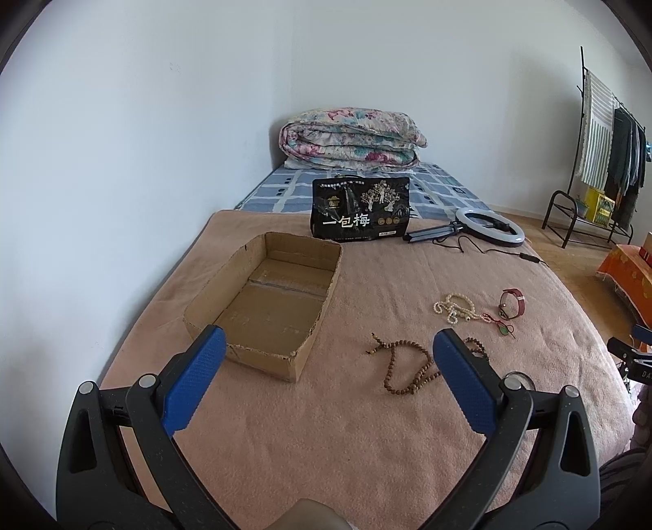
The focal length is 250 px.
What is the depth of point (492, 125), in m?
1.38
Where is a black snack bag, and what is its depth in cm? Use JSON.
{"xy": [351, 208], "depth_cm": 55.8}
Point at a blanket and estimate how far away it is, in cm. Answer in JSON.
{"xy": [340, 138], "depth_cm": 114.4}
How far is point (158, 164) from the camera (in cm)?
40.1
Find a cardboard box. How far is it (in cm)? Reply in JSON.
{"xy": [268, 297], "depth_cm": 41.5}
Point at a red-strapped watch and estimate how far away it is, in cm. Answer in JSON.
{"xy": [505, 310], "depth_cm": 38.8}
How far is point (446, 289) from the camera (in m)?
0.45
